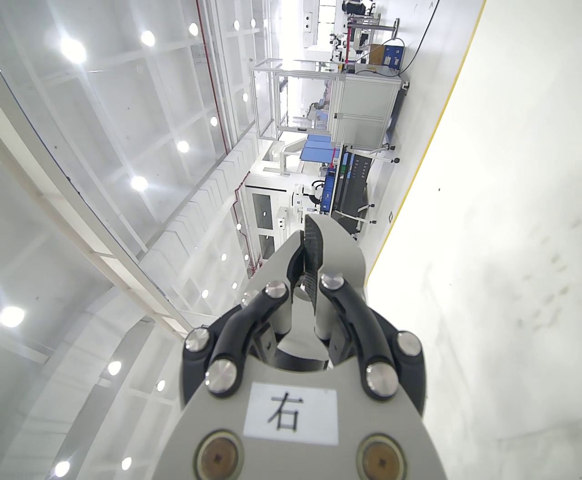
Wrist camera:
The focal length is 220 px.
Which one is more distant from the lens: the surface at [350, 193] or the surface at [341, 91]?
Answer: the surface at [350, 193]
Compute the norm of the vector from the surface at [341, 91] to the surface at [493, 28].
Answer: 2.89 m
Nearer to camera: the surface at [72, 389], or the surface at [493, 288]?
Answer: the surface at [493, 288]
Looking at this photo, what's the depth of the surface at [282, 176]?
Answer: 6.57 m
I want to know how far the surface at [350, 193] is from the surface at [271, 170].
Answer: 3.92 m
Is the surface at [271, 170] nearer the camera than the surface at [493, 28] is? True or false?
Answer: false
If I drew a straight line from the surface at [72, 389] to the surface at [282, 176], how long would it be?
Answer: 6.03 m
